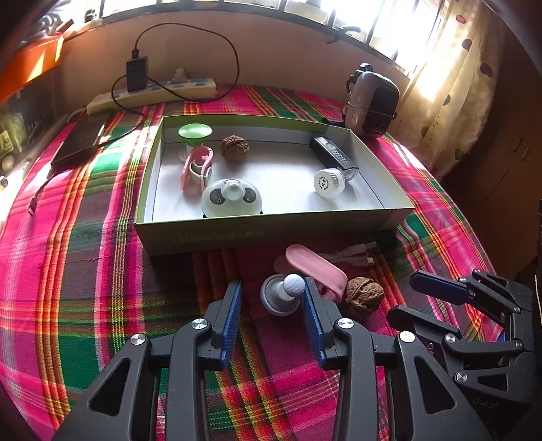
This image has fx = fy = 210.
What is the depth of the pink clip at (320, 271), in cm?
13.1
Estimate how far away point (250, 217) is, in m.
0.119
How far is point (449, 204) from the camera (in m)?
0.301
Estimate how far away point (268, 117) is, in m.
0.213
